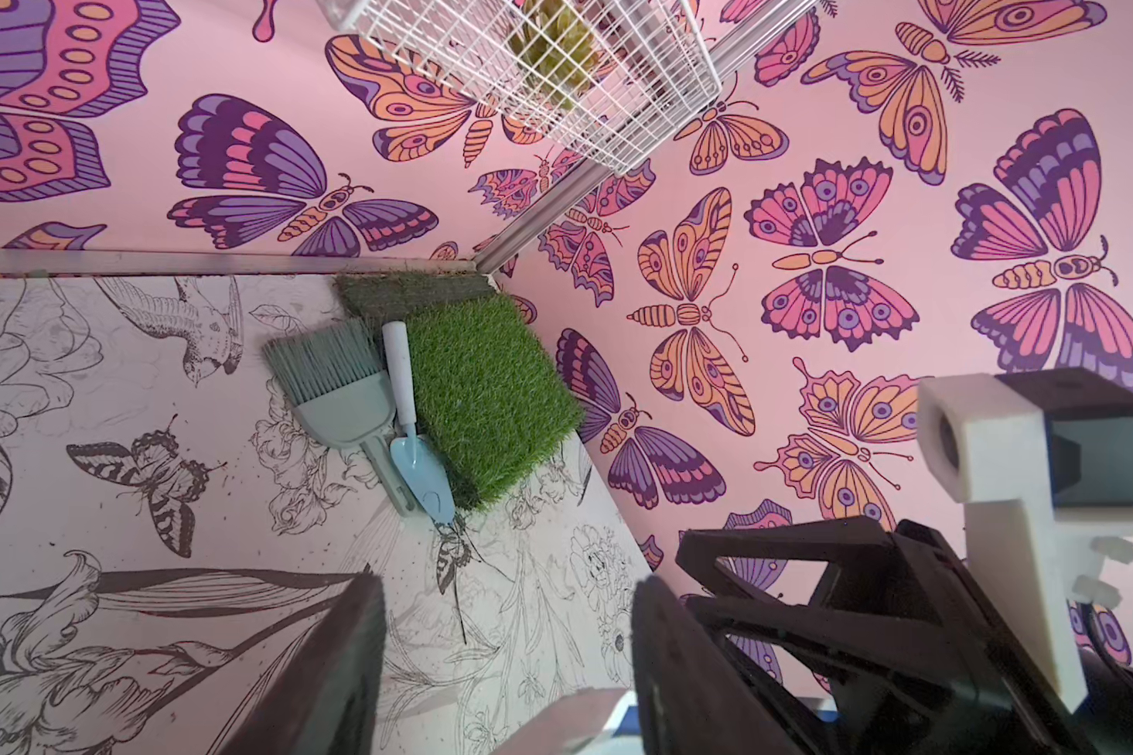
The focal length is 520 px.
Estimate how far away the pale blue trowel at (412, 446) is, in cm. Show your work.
Actual size ≈ 18.4 cm
Edges: (382, 334), (433, 520)
Size in pixels = sqrt((433 - 382)^2 + (520 - 334)^2) = 193 px
Distance = focal length * actual size / size in pixels = 520 * 18.4 / 193 = 49.6 cm
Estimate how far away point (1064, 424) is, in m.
0.147
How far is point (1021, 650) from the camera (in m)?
0.166
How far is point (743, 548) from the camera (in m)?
0.220
